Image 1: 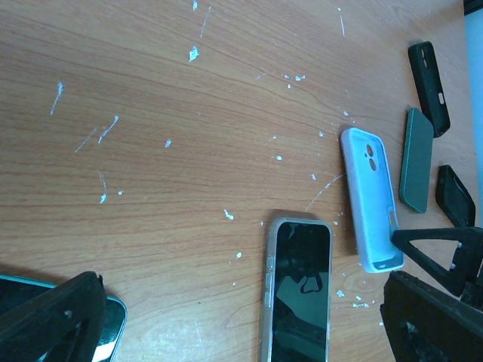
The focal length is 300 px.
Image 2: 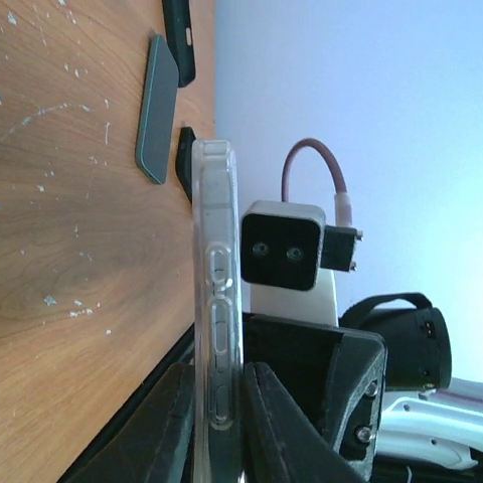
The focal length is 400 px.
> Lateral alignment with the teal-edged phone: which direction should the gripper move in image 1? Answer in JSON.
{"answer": "right"}
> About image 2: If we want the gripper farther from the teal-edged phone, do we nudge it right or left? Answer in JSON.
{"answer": "right"}
